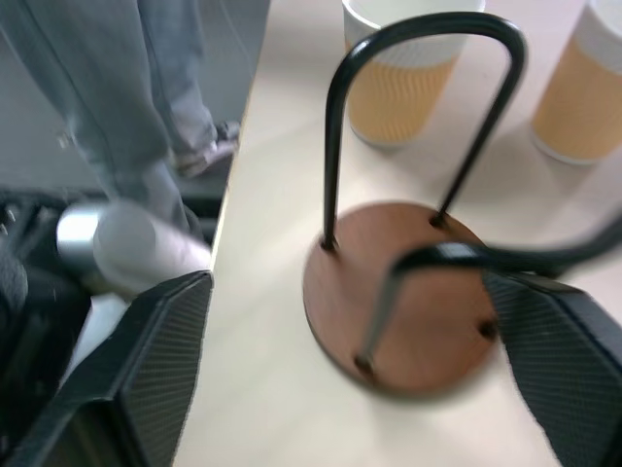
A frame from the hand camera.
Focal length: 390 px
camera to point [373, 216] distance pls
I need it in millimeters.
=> 231 mm
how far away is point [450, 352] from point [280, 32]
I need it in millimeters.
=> 294 mm
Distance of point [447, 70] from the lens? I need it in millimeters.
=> 211 mm
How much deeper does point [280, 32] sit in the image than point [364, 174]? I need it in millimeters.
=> 84 mm
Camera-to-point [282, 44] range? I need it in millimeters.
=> 328 mm
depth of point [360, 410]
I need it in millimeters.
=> 184 mm
